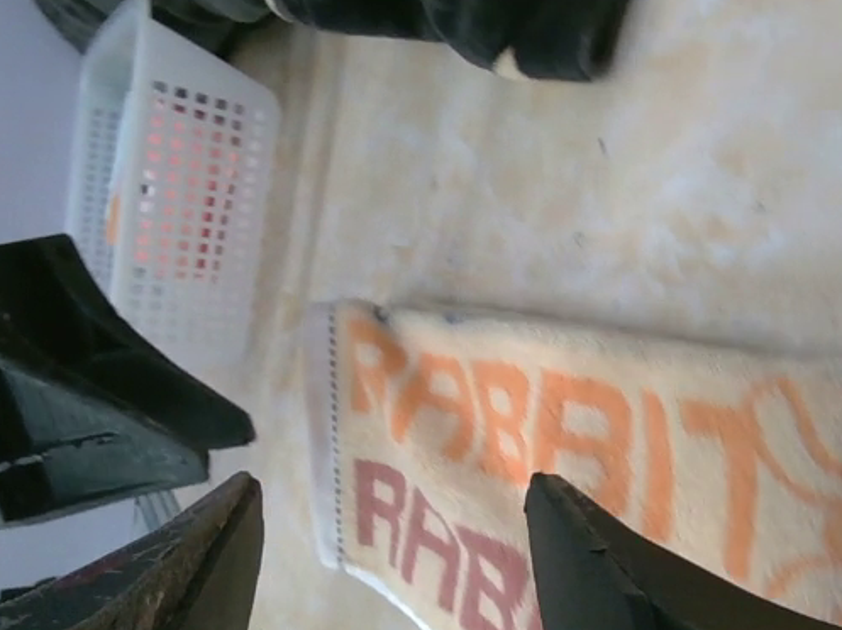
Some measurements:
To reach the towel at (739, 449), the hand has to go right.
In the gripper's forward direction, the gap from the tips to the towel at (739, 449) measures 2 centimeters.
